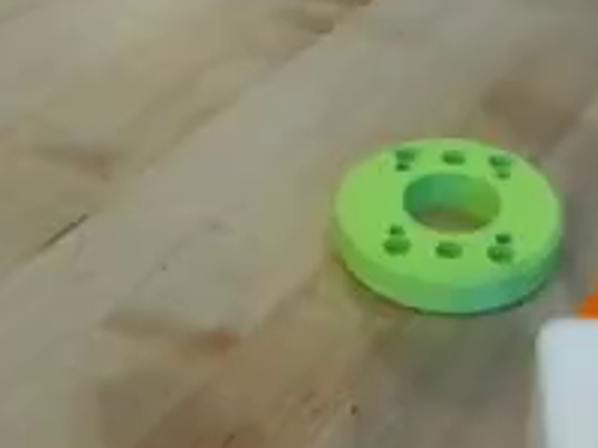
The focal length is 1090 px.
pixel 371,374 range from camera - 37.9 cm
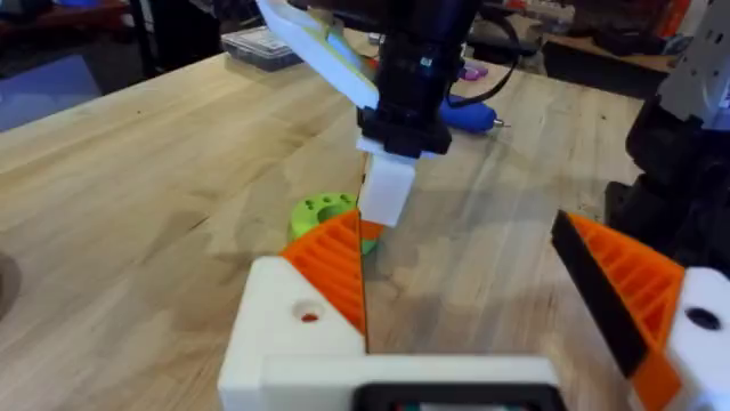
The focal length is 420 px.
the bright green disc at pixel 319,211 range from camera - 42.3 cm
